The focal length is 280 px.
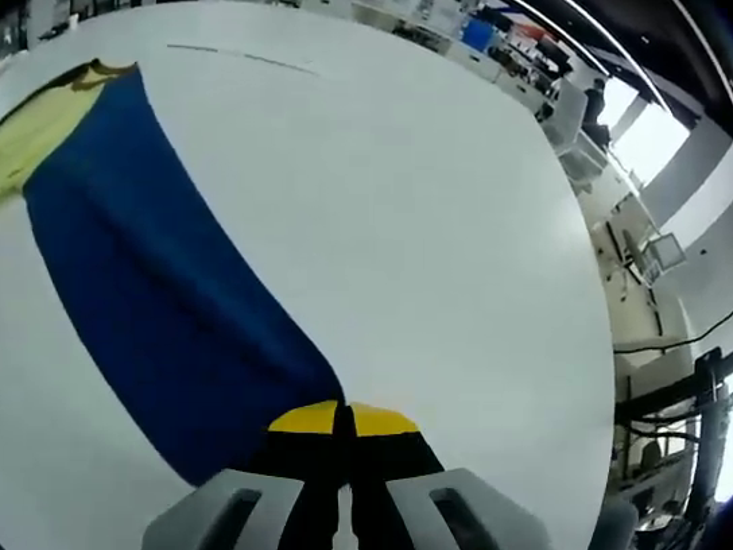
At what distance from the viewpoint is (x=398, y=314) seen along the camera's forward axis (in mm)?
154

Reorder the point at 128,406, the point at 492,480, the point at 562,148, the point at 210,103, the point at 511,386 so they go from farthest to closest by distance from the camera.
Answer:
the point at 562,148, the point at 210,103, the point at 511,386, the point at 492,480, the point at 128,406

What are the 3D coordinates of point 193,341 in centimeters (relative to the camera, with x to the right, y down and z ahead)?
(-7.8, 3.0, 11.0)

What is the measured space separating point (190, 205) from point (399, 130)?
0.695 ft

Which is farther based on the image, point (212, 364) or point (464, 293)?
point (464, 293)

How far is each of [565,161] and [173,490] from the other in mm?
2120

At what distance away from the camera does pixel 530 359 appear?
6.75 inches

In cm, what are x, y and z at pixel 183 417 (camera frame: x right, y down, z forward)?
(-7.6, 6.1, 9.3)

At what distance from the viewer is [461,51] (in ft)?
4.762

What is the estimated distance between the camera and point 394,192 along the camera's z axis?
0.207 meters

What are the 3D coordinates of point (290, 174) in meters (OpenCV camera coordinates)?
(-0.051, -0.069, 0.183)

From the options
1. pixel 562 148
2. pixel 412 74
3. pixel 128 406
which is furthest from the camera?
pixel 562 148

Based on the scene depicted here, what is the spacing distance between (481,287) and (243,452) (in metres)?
0.172

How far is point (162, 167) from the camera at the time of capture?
0.494 ft

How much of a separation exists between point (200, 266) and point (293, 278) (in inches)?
1.93

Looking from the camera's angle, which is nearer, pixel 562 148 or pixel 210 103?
pixel 210 103

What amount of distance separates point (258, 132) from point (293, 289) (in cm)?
14.2

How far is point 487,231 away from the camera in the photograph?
22.3 centimetres

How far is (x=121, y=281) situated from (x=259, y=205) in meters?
0.092

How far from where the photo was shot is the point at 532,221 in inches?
10.55

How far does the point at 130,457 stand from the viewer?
7.2 cm

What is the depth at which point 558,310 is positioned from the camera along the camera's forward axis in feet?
0.690

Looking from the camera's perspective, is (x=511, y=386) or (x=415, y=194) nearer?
(x=511, y=386)
